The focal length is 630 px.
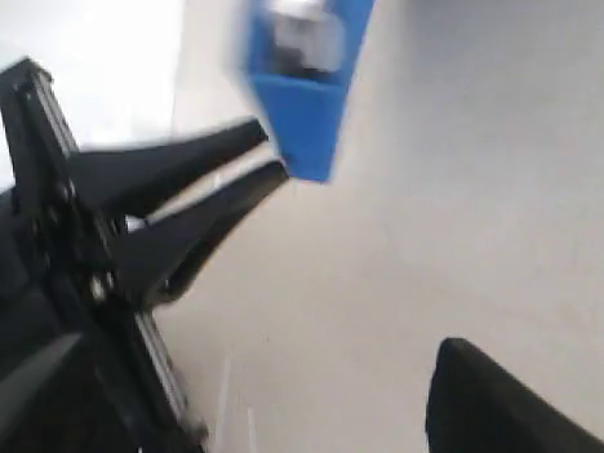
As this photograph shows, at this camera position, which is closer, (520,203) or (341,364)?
(520,203)

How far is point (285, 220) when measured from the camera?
46.5 cm

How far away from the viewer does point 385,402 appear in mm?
320

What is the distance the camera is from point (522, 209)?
241 millimetres

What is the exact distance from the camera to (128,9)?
853mm

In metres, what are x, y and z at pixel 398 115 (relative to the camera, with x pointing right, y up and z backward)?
(0.049, 0.057, -0.329)

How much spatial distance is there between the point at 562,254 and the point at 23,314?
181mm

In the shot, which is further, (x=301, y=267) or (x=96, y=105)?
(x=96, y=105)

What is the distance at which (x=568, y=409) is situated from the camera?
214 mm

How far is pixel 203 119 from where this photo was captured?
2.406 ft

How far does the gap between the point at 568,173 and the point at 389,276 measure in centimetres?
12.2

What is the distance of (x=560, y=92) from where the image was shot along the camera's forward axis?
0.227 m

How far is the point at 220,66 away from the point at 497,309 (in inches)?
19.85

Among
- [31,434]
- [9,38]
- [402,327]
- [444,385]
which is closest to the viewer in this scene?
[31,434]

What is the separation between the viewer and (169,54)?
89.1cm

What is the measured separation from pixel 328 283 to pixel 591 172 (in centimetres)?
20.1

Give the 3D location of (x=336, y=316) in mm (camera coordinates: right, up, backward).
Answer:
(20, -53, -378)

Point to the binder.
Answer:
[314,45]
